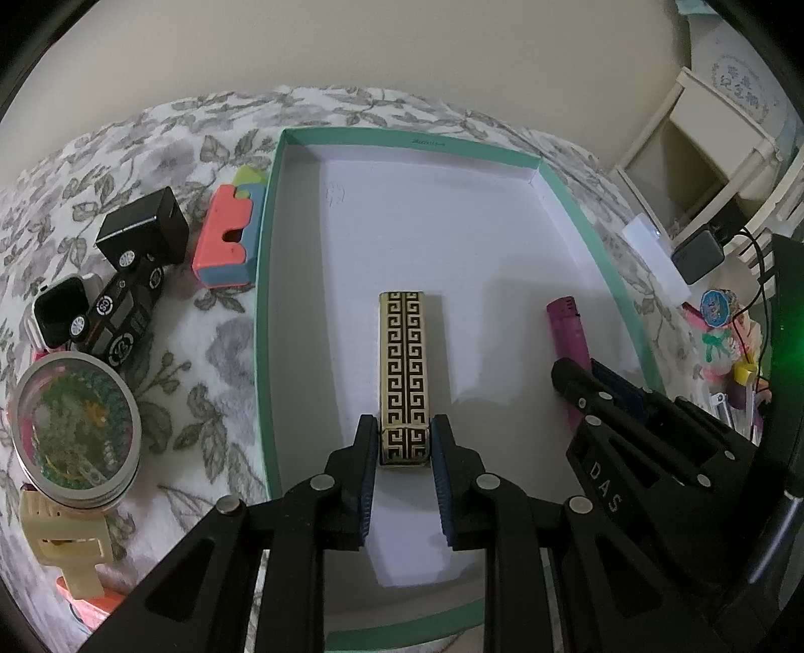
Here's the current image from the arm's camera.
1. Working up from the photo's lower edge, would the pink lighter be met later than the black cube at (146, 231)?
No.
2. When handing tools across in bottom-to-top image order, which of the black cube at (146, 231) or the pink lighter passes over last?
The black cube.
3. Suppose the pink lighter and the foam puzzle block at (229, 241) swapped positions. From the camera's view, which side of the pink lighter would the foam puzzle block at (229, 241) sit on, right or left?
Right.
4. Which piece, right or left, would the pink lighter land in if the picture were sliced top to bottom at a point between the black cube at (146, 231) and the pink lighter?
Right.
